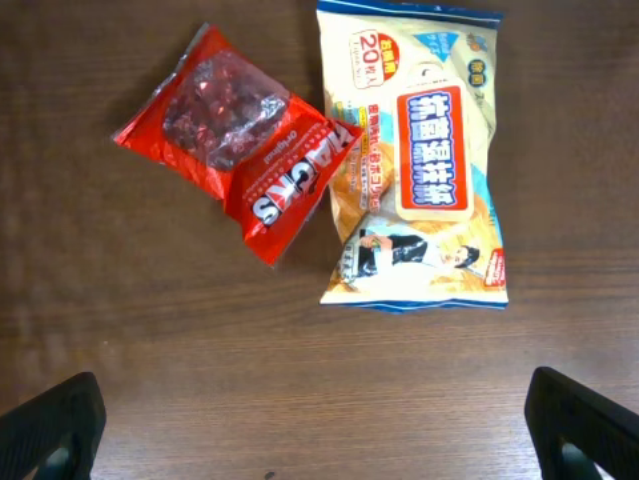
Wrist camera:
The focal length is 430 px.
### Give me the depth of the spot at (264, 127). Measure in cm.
Around 30.3 centimetres.

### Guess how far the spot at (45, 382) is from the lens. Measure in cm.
Around 33.8 centimetres.

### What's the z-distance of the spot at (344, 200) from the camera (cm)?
Around 30.2 centimetres.

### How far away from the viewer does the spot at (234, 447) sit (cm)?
Around 33.6 centimetres.

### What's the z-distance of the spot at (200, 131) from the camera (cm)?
Around 29.9 centimetres.

